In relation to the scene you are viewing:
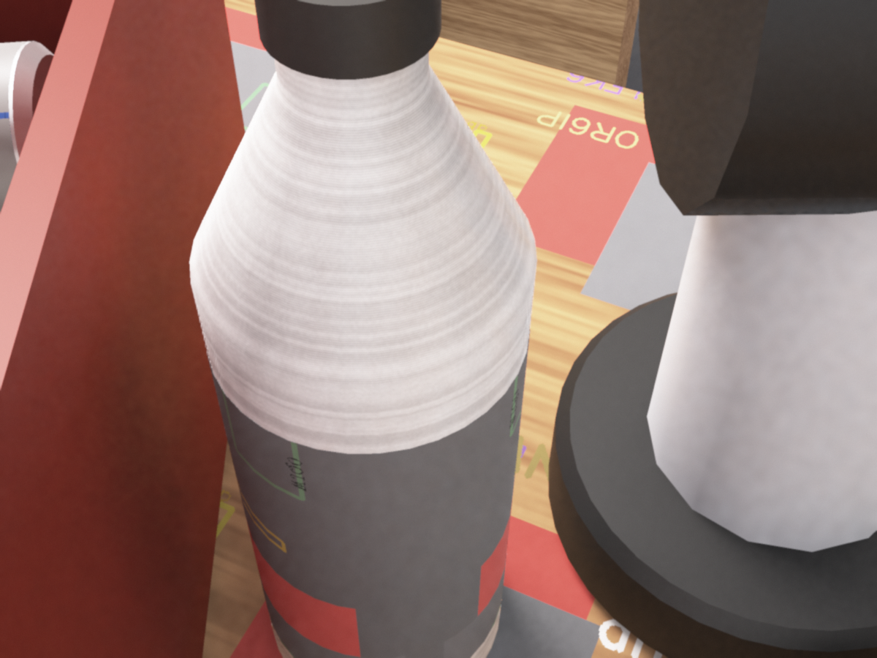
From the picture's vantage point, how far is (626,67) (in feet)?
5.984

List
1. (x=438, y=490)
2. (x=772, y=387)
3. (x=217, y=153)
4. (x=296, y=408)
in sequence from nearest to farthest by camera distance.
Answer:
(x=296, y=408), (x=438, y=490), (x=772, y=387), (x=217, y=153)

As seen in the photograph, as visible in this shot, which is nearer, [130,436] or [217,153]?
[130,436]

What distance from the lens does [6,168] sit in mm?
307

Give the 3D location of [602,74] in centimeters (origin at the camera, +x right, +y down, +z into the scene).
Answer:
(26.7, -41.4, 177.6)

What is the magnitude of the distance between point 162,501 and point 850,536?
185 mm

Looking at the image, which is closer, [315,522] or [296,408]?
[296,408]

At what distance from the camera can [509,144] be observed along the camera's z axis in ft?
1.553

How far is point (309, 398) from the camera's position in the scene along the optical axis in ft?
0.656

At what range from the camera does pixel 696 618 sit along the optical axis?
29.3cm

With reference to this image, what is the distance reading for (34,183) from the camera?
195mm

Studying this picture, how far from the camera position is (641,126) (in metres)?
0.482

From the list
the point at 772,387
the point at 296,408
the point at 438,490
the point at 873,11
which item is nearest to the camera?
the point at 873,11

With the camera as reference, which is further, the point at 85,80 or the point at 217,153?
the point at 217,153

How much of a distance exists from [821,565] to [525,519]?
3.62 inches

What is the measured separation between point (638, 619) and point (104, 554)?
0.526 ft

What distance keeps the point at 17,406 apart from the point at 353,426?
6.1cm

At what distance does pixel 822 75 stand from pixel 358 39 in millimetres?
72

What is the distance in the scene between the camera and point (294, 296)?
19.1 cm

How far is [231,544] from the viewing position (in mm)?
343

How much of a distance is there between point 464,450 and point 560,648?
124 millimetres

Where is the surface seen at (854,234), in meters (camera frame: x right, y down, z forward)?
(0.084, -0.019, 0.220)

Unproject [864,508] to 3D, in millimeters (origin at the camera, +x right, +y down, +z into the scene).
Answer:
(113, 48, 291)
